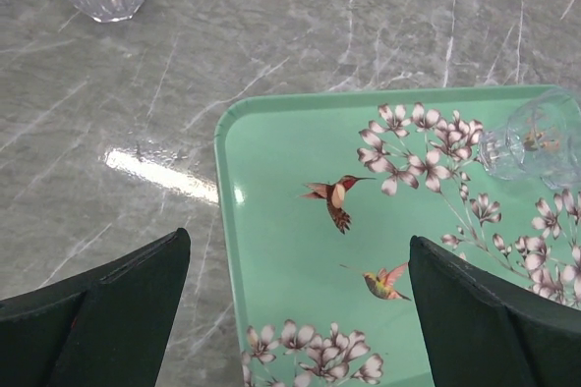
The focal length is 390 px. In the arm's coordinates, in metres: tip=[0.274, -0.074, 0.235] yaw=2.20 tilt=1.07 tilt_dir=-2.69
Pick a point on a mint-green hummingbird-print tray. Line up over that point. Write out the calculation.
Mint-green hummingbird-print tray: pixel (318, 234)
Spot straight below the gripper: (236, 251)
Gap right in the image ≈ 0.079 m
Gap up in the image ≈ 0.019 m
Image right, in the arm's axes = (cos(yaw), sin(yaw)) = (cos(2.20), sin(2.20)) = (-0.589, 0.808)
Image up, in the arm's axes = (-sin(yaw), cos(yaw)) = (-0.808, -0.589)
Move = gap right × image right + gap up × image up = 0.079 × (-0.589, 0.808) + 0.019 × (-0.808, -0.589) = (-0.062, 0.053) m
New position = tip + move = (0.274, -0.074) + (-0.062, 0.053) = (0.212, -0.021) m
Length of the move = √((-0.062)² + 0.053²) = 0.082 m
Lined up to begin with (within 0.02 m)? 0.082 ≥ 0.02, so no
